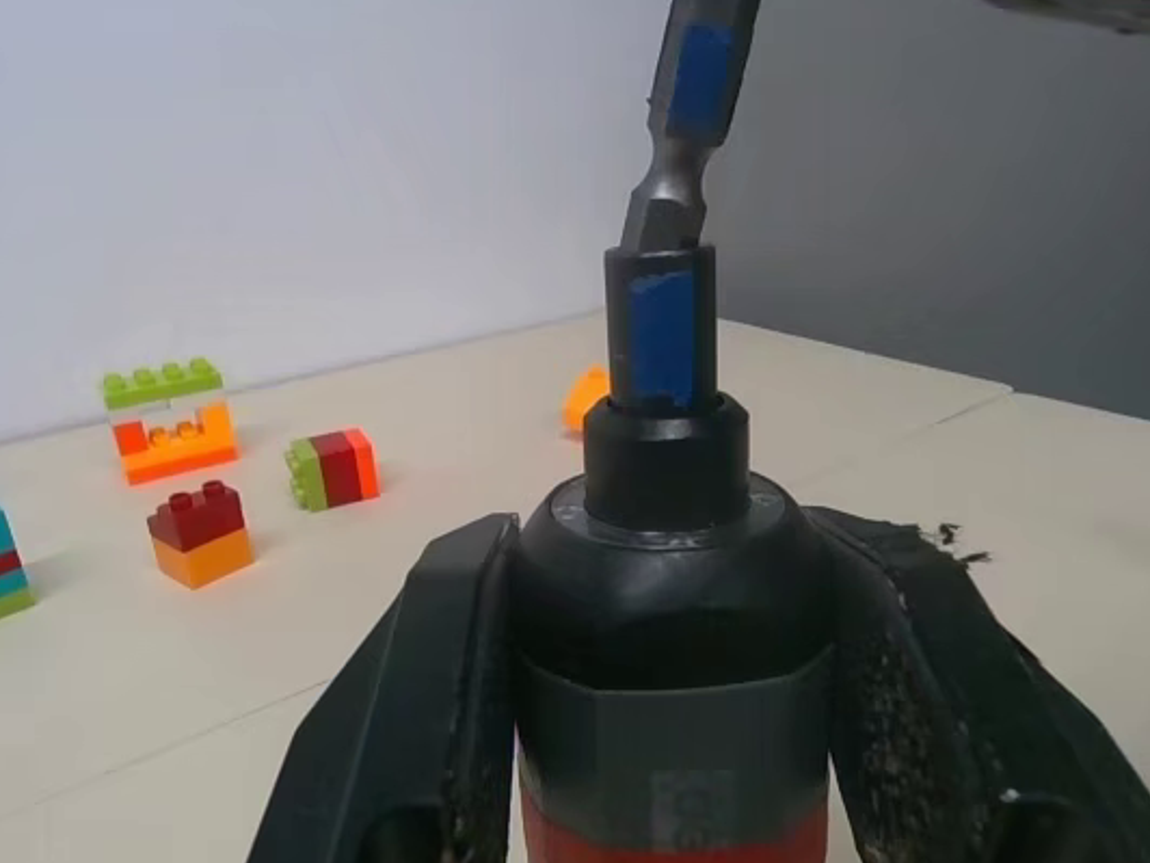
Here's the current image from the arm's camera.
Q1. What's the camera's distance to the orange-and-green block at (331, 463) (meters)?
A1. Roughly 0.438 m.

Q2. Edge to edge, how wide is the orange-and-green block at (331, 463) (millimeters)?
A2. Close to 42 mm.

